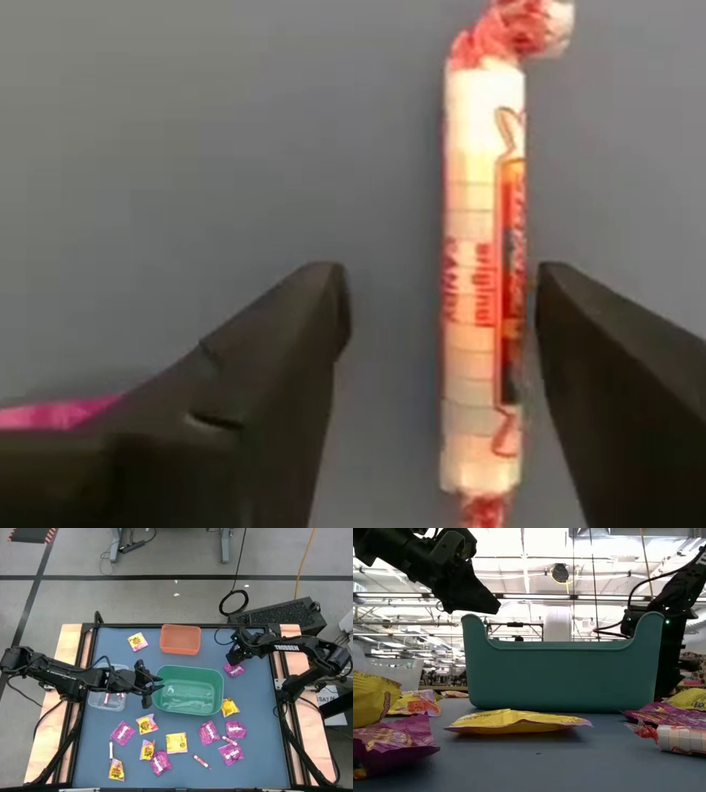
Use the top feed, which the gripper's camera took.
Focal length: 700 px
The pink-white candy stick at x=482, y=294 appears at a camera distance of 9.2 cm.
